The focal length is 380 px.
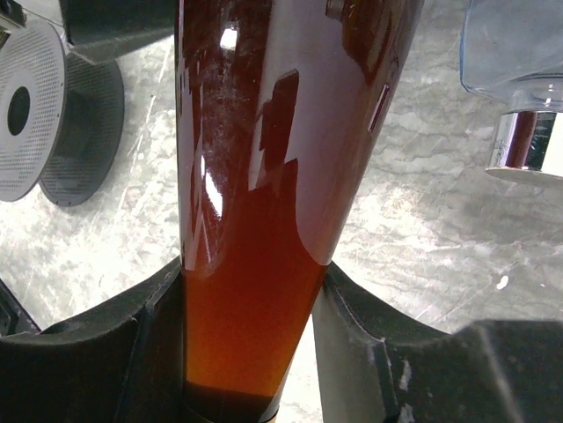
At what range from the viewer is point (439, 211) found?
0.750 feet

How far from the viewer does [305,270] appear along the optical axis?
0.359 feet

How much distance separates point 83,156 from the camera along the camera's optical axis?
440mm

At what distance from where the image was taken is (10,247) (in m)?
0.531

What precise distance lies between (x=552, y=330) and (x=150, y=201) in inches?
14.54

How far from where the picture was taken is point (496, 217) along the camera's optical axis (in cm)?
21.3

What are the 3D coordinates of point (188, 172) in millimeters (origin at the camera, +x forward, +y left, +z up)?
(100, 25, 10)

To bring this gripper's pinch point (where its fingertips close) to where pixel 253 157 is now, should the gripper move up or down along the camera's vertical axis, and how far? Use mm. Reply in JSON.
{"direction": "up", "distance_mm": 31}

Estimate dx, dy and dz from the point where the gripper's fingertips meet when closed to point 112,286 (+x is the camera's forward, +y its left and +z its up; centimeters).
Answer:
(24.4, 16.7, -6.1)

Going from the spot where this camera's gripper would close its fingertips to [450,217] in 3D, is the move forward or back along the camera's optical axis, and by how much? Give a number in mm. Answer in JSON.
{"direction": "forward", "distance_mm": 76}

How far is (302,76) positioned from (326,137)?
0.015 meters

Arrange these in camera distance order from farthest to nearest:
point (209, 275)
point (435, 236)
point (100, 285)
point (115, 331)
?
point (100, 285), point (435, 236), point (209, 275), point (115, 331)

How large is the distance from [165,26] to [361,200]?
0.159 meters

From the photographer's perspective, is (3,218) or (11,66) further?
(3,218)

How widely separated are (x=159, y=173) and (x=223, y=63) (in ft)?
0.986

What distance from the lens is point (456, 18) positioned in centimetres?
23.2

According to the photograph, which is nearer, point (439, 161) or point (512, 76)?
point (512, 76)

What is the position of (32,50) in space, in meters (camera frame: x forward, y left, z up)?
(0.394, 0.266, 0.171)

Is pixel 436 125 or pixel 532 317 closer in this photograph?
pixel 532 317

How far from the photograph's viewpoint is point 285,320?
0.381ft

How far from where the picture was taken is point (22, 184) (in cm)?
38.1

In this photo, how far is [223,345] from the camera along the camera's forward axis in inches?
4.53

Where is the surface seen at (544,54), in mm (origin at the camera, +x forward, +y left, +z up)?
(134, -91, 54)

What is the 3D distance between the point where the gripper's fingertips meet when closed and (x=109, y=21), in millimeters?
111

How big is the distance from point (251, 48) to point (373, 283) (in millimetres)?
194

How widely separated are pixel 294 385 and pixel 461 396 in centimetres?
25.6

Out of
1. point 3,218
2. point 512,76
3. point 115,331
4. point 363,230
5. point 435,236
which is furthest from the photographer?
point 3,218
